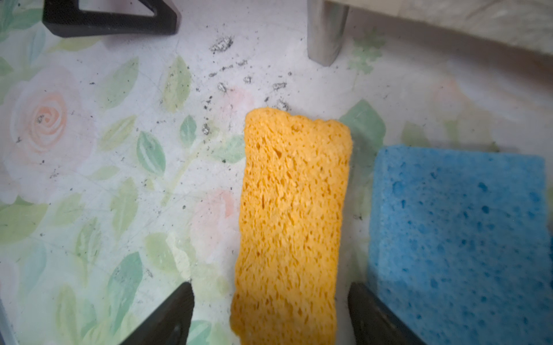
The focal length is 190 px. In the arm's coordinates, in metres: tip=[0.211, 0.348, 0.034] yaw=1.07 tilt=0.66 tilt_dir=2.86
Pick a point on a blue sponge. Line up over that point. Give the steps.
Blue sponge: pixel (461, 276)
Where the gripper would land: (269, 293)
Error right in the image ≈ 0.093 m
Error up in the image ≈ 0.007 m
Image right, in the arm's axes = (cos(yaw), sin(yaw)) = (cos(1.07), sin(1.07)) = (0.480, 0.877)
Image up, in the arm's axes = (-sin(yaw), cos(yaw)) = (-0.877, 0.480)
Move = error right × image right + error up × image up = 0.093 × (0.480, 0.877) + 0.007 × (-0.877, 0.480) = (0.039, 0.085) m
Target = tip + move = (0.211, 0.348) + (0.039, 0.085) = (0.250, 0.433) m
Distance to move = √(0.039² + 0.085²) = 0.094 m
Lined up before the move (within 0.02 m)? 0.094 ≥ 0.02, so no
